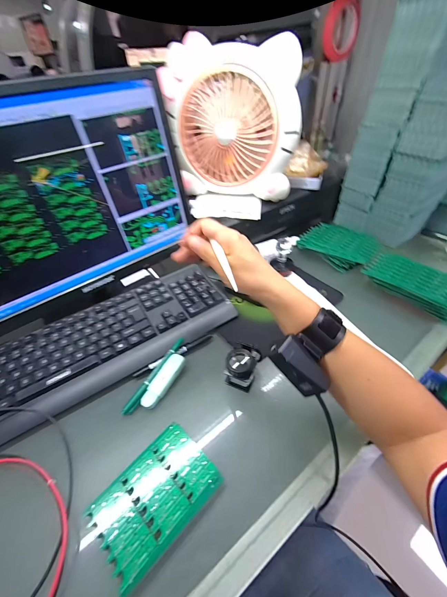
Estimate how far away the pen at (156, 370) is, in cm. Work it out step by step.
Opposite edges: (182, 338), (124, 415)
Physical size across the line of sight: about 15.1 cm
Apparent size = sqrt((182 - 124)^2 + (415 - 338)^2) = 96 px
Focal length: about 260 px
Depth = focal length * physical size / apparent size = 260 * 15.1 / 96 = 40.9 cm
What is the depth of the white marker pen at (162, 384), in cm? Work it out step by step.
Opposite edges: (181, 355), (143, 407)
Physical size across the line of sight: about 9.9 cm
Apparent size = sqrt((181 - 143)^2 + (407 - 355)^2) = 64 px
Depth = focal length * physical size / apparent size = 260 * 9.9 / 64 = 40.2 cm
